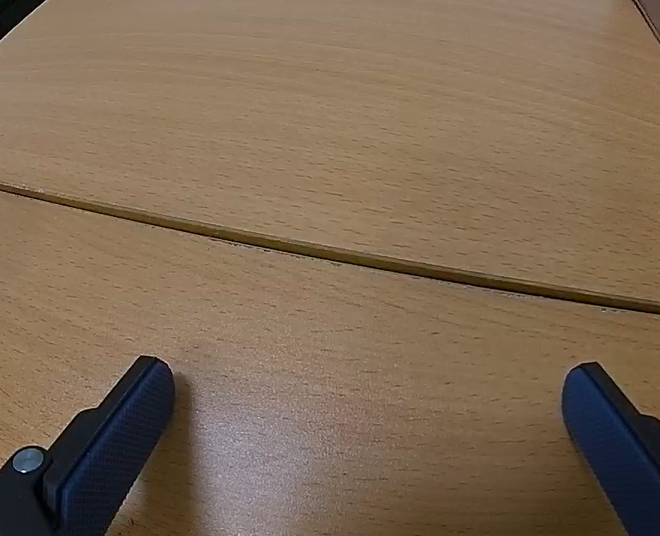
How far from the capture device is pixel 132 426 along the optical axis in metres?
0.082

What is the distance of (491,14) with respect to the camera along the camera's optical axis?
0.609 ft

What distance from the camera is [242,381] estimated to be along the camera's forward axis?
105 millimetres

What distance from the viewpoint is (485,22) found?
0.182 metres

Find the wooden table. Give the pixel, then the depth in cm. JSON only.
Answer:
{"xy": [363, 97], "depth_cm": 15.4}

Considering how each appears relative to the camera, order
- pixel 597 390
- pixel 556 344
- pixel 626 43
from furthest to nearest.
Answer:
pixel 626 43 → pixel 556 344 → pixel 597 390

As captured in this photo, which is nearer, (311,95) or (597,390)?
(597,390)

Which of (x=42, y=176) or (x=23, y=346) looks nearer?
(x=23, y=346)

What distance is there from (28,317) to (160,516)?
7.1 centimetres

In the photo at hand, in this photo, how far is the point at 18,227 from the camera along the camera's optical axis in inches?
5.34

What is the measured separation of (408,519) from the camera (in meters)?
0.086

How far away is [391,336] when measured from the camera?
0.109 meters

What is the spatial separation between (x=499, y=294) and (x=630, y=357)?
4.0 centimetres

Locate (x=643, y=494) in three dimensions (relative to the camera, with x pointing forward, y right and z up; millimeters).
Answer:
(57, 51, -40)

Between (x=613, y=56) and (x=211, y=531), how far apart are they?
23.5cm

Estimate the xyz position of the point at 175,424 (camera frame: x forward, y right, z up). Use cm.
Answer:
(10.1, -3.7, -3.7)

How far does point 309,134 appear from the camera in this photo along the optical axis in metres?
0.145

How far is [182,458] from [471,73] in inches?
6.30
